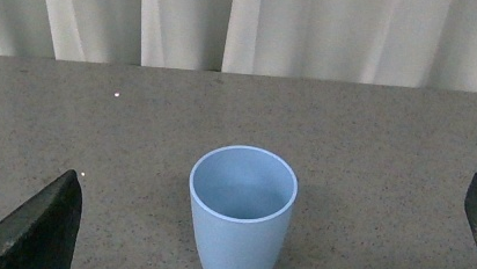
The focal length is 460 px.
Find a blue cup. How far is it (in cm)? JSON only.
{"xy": [243, 186], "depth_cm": 38.4}
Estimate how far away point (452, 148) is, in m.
0.539
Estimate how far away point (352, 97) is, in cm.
62.4
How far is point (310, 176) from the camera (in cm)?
49.1
